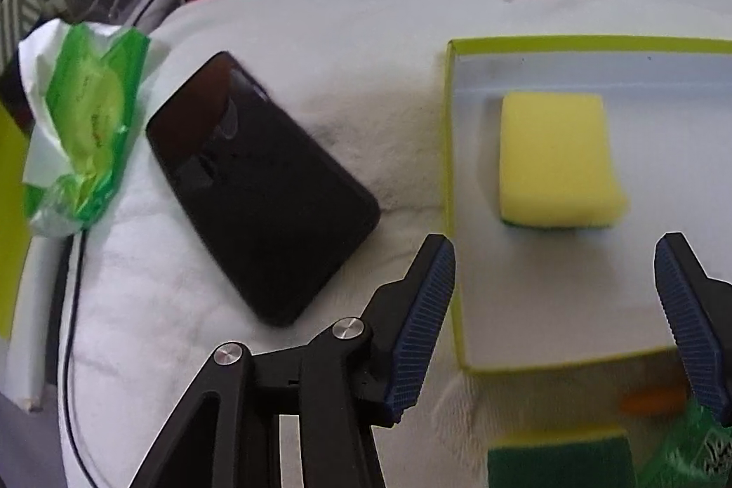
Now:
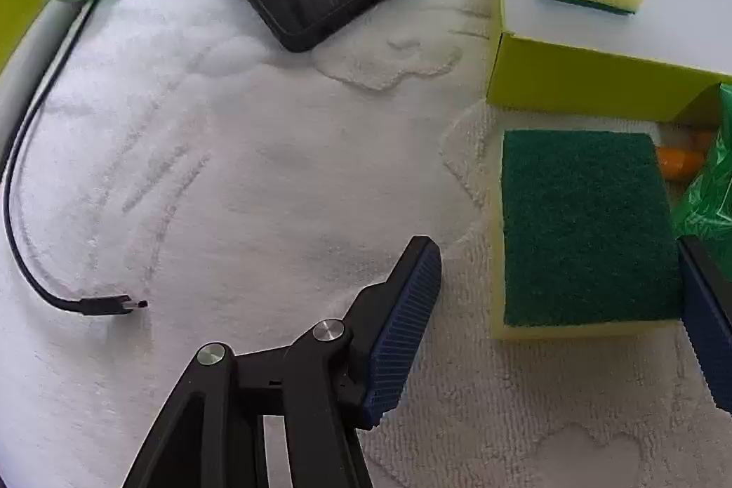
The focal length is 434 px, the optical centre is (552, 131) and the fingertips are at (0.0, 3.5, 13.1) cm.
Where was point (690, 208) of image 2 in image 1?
[666, 460]
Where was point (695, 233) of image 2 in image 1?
[670, 483]
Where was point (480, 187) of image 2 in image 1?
[474, 458]
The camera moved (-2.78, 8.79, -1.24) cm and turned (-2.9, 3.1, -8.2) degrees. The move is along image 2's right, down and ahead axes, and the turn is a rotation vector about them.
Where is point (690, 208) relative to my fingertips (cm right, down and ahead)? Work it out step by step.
Same point in image 1: (666, 460)
Lens distortion: too large to triangulate
Depth: about 13.6 cm
Right of the camera: about 4.5 cm
Down from the camera: about 2.6 cm
From the fingertips = (right, down, depth) - fingertips = (4.5, 2.6, 13.6) - (0.0, 3.5, 13.1) = (4.5, -0.9, 0.5) cm
Between the fingers? maybe
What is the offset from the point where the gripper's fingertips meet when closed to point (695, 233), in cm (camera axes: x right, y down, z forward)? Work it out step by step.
Same point in image 1: (670, 483)
Lens distortion: too large to triangulate
Depth: about 12.9 cm
Right of the camera: about 4.5 cm
Down from the camera: about 3.2 cm
From the fingertips = (right, down, depth) - fingertips = (4.5, 3.2, 12.9) - (0.0, 3.5, 13.1) = (4.5, -0.3, -0.2) cm
Between the fingers? maybe
